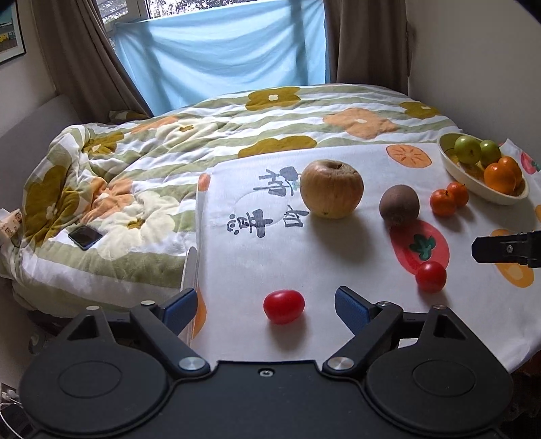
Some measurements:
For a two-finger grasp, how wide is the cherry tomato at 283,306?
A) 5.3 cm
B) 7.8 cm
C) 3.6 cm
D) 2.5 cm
C

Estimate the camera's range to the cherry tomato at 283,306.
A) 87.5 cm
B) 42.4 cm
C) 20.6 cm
C

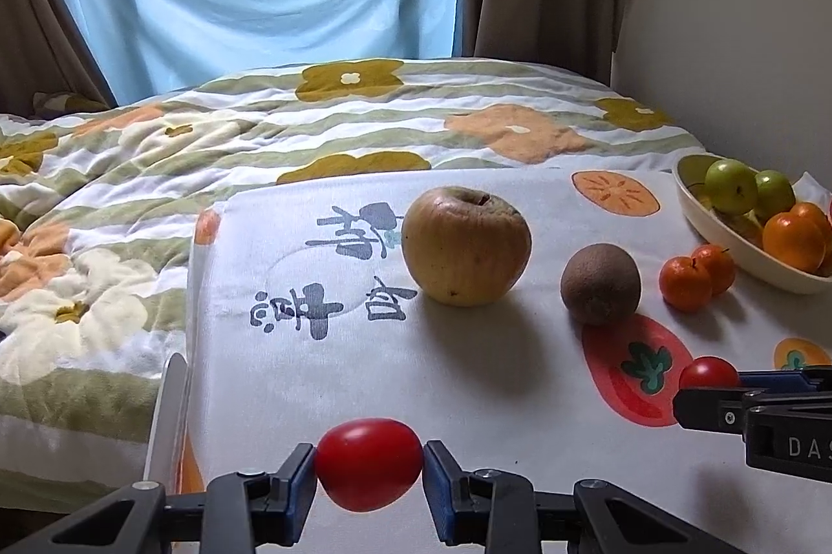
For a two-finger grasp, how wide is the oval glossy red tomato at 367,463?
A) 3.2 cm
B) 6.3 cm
A

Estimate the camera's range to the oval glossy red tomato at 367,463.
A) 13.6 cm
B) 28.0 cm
A

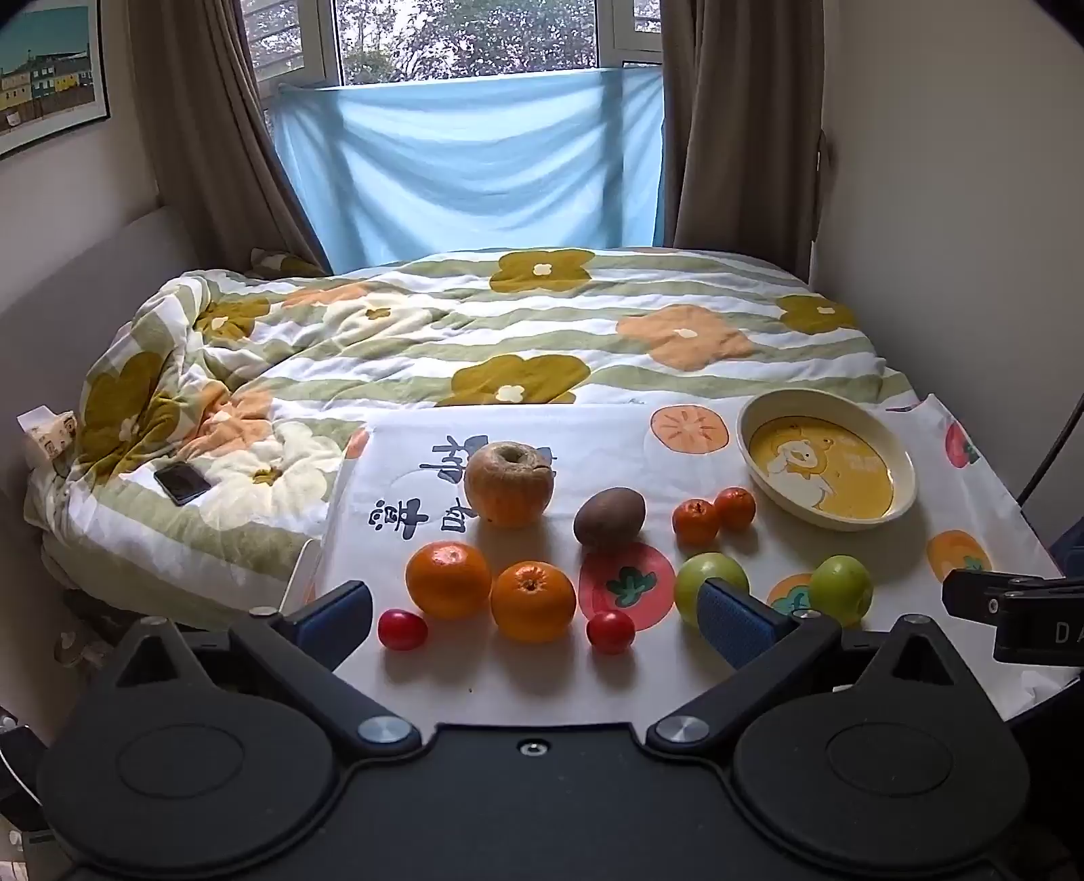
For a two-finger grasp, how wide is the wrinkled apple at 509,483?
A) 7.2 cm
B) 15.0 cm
A

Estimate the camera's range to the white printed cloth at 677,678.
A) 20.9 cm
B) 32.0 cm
B

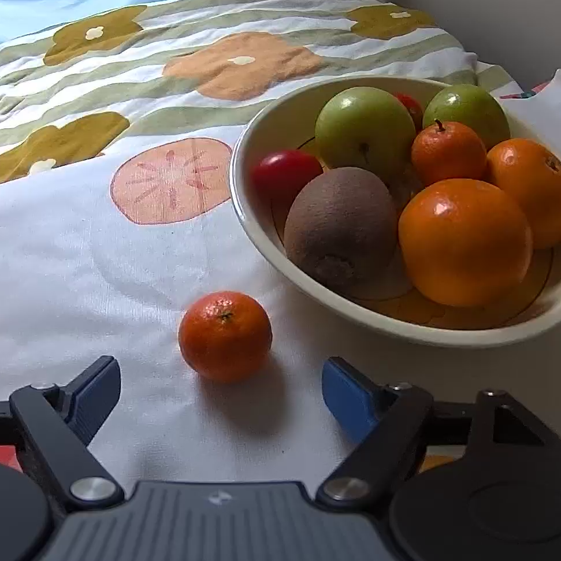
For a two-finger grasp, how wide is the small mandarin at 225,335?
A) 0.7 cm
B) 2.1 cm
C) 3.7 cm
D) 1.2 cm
C

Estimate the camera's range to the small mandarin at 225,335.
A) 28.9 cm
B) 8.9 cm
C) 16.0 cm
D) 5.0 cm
C

